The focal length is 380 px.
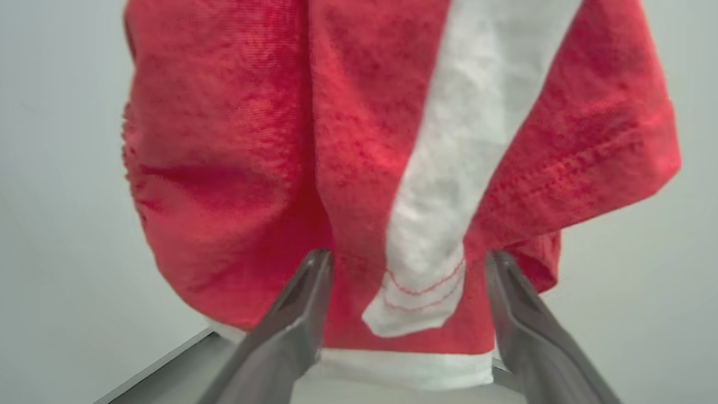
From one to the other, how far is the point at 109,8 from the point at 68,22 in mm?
52

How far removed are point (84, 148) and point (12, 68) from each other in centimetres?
11.0

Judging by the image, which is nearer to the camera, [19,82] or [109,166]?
[19,82]

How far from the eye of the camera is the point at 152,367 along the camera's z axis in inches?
26.09

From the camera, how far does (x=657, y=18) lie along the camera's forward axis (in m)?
0.438

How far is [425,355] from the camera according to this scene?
0.134 meters

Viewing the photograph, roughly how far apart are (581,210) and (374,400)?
706mm

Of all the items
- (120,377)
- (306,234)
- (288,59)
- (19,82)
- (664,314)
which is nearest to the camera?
(288,59)

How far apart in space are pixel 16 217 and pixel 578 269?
75.7cm

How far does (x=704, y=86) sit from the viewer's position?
0.432 m

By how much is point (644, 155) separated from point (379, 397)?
72.5cm

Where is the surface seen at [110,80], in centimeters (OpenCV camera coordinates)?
(-31.1, -15.2, 51.1)

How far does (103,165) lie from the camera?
20.75 inches

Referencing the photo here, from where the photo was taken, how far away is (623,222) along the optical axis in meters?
0.520

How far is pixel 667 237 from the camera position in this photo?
497 mm

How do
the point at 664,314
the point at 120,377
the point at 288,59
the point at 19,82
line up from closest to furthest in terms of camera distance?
1. the point at 288,59
2. the point at 19,82
3. the point at 664,314
4. the point at 120,377

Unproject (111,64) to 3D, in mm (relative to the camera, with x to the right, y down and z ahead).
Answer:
(-307, -170, 507)

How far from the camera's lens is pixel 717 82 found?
42.4 cm

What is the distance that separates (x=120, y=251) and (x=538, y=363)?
631 millimetres

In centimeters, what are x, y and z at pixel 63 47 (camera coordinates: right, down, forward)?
(-33.2, -17.3, 46.0)

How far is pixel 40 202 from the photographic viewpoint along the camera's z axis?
47.6 centimetres

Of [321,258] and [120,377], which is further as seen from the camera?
[120,377]

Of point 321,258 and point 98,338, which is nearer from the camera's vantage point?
point 321,258
